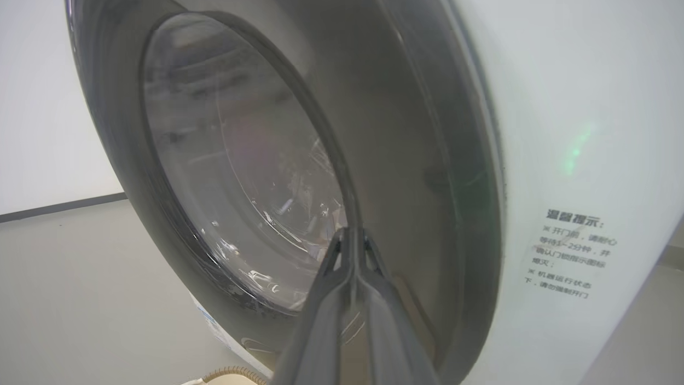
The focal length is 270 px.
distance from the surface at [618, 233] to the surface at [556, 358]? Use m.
0.077 m

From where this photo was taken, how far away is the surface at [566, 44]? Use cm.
8.5 cm

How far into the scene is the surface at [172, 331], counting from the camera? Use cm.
68.4 cm

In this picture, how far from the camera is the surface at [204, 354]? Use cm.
61.7 cm

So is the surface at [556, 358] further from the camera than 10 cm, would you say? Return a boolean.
true

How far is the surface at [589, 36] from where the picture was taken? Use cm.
8.0 cm

